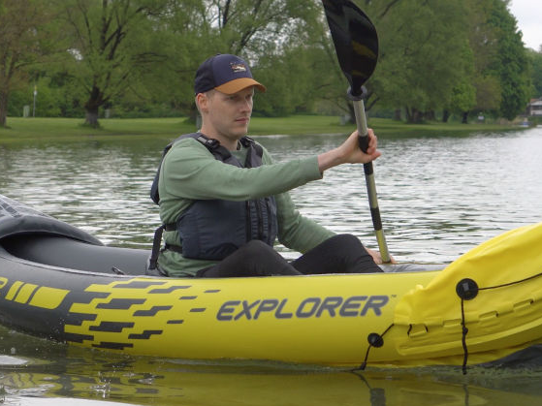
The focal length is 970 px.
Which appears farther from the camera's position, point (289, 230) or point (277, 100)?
point (277, 100)

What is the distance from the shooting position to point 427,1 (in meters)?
50.6

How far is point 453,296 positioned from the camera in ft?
14.1

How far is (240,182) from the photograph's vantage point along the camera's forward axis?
15.1 feet

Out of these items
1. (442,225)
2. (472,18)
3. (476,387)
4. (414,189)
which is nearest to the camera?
(476,387)

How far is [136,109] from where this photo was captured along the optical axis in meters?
55.8

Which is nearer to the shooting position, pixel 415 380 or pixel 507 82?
pixel 415 380

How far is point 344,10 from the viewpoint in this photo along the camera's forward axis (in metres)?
5.72

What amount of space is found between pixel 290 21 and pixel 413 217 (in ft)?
112

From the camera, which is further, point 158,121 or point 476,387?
point 158,121

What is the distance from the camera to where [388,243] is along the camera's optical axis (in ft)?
30.6

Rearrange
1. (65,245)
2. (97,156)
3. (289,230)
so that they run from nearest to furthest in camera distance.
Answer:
(289,230) < (65,245) < (97,156)

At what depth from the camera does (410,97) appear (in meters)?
50.9

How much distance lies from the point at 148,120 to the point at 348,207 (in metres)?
40.3

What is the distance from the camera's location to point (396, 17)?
1955 inches

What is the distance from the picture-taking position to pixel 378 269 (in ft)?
16.2

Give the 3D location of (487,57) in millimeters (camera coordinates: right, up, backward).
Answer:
(15647, 10528, -69491)

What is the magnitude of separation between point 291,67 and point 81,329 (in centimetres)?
3914

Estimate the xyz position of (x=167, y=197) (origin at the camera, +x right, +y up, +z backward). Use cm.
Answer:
(-52, 3, -493)

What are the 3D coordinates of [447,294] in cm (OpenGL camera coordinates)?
(79, -41, -432)

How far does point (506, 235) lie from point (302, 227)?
1.32 metres

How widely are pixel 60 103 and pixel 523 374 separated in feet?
165

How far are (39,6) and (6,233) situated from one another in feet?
102
